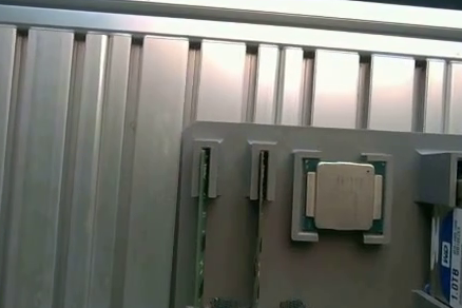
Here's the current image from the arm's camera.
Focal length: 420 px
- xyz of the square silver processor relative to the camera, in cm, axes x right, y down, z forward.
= [6.9, 1.8, 26.6]
